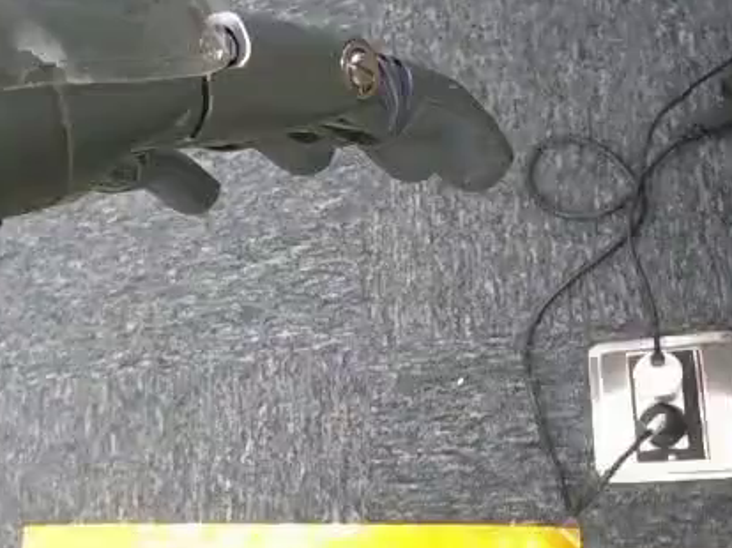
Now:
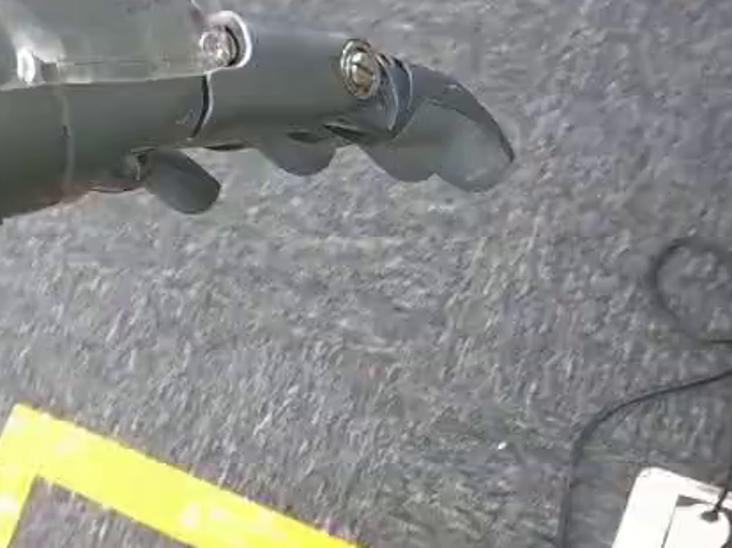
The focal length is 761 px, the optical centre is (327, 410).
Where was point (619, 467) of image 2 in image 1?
[569, 356]
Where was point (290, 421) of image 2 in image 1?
[271, 438]
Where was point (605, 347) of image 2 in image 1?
[515, 259]
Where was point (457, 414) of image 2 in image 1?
[411, 370]
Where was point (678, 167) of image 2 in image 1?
[514, 86]
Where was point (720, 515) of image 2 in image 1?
[667, 356]
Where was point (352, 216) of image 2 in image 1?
[259, 240]
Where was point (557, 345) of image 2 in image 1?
[474, 275]
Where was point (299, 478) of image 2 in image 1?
[296, 484]
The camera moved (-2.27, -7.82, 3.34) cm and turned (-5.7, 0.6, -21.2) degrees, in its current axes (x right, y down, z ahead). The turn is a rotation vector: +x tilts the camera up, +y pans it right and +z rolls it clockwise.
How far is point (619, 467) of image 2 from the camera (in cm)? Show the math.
Same point in image 1: (569, 356)
Lens distortion: small
Corrected for the turn = (569, 356) rotated by (5.7, -0.6, 21.2) degrees = (579, 372)
Disparity in y = 372 - 467 = -95 px
Pixels from centre = 372 - 410 = -38 px
Depth = (focal length × move down - pixels from centre × move ahead) / disparity = (761 × (-7.82) - (-38) × 3.34) / (-95) = (-5951.02 - (-126.92)) / (-95) = -5824.1 / (-95) = 61.3 cm
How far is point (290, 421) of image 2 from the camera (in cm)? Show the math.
Same point in image 1: (271, 438)
Lens distortion: small
Corrected for the turn = (271, 438) rotated by (5.7, -0.6, 21.2) degrees = (271, 340)
Disparity in y = 340 - 421 = -81 px
Pixels from centre = 340 - 410 = -70 px
Depth = (focal length × move down - pixels from centre × move ahead) / disparity = (761 × (-7.82) - (-70) × 3.34) / (-81) = (-5951.02 - (-233.8)) / (-81) = -5717.22 / (-81) = 70.6 cm
